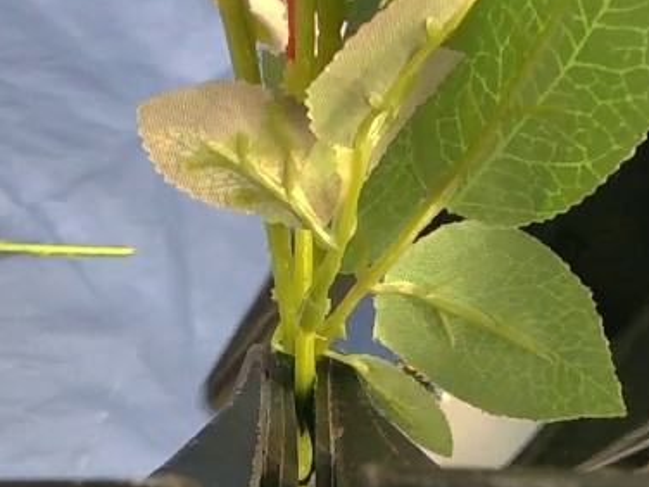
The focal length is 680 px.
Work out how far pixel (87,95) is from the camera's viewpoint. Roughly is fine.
18 inches
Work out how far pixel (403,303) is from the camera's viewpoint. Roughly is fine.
5 inches
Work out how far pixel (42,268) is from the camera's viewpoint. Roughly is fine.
16 inches
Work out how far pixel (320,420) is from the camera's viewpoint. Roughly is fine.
4 inches
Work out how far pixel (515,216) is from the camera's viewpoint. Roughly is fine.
4 inches
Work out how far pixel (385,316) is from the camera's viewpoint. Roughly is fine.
5 inches
